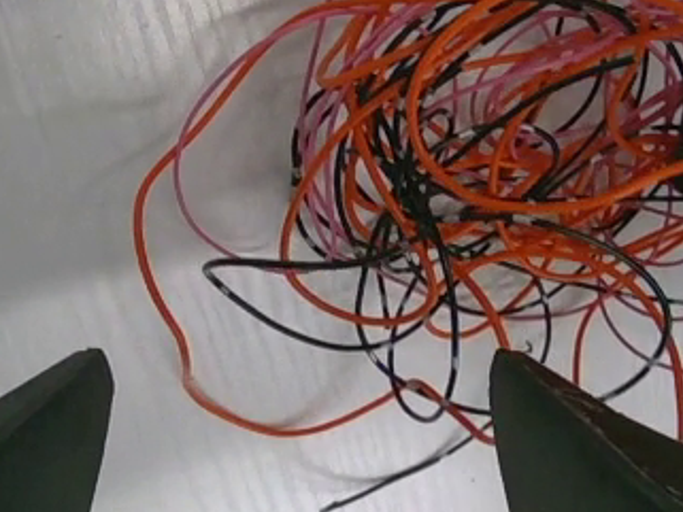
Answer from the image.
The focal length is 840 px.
From where the picture was taken, the spot at (247, 340) is about 8.3in away.
From where the picture was taken, the spot at (337, 126) is about 7.7in away.
Looking through the camera, the spot at (32, 315) is about 7.5in away.
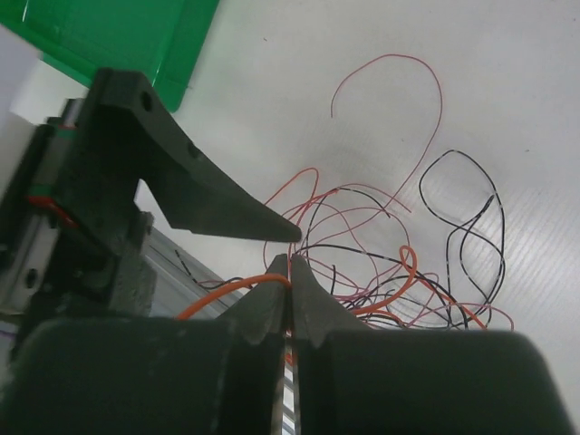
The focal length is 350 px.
From where the picture was taken, the spot at (480, 72) is about 12.3in away.
From where the picture was taken, the spot at (294, 173) is about 14.8in away.
Looking through the camera, the spot at (202, 290) is about 16.9in away.
